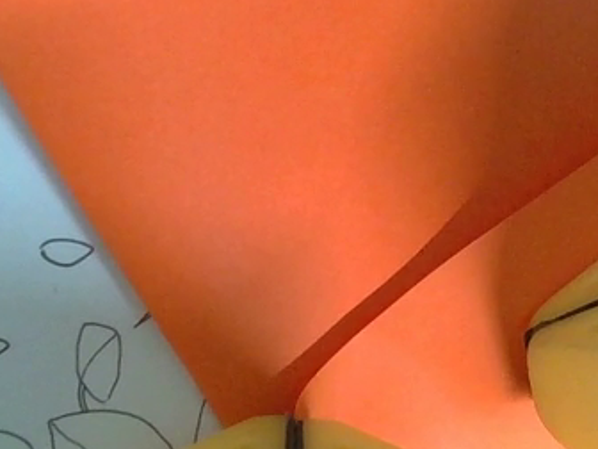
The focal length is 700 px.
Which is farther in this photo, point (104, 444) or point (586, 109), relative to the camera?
point (586, 109)

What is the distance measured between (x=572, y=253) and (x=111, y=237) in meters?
0.07

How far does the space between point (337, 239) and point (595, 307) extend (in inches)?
1.41

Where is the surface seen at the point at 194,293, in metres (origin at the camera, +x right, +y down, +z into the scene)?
(-0.014, 0.009, 0.091)

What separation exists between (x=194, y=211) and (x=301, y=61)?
0.03 meters

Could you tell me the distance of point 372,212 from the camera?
0.10 meters

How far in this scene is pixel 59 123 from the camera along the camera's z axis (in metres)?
0.08

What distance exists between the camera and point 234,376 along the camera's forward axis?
0.307 feet

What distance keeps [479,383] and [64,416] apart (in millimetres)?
58

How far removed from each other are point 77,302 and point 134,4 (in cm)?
3.8

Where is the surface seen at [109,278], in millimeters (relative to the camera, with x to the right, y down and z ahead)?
(-24, 7, 88)

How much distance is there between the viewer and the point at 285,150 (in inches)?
3.67

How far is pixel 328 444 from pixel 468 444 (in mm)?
31

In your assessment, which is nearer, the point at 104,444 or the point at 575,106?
the point at 104,444

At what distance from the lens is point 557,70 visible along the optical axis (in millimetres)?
108

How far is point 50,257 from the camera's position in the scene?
0.09 meters

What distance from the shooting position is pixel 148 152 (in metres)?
0.09

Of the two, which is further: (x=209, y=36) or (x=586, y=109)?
(x=586, y=109)

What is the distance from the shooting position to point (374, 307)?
9.9 centimetres

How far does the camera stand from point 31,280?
3.32 inches

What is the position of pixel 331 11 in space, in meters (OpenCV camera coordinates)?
(0.004, -0.029, 0.095)
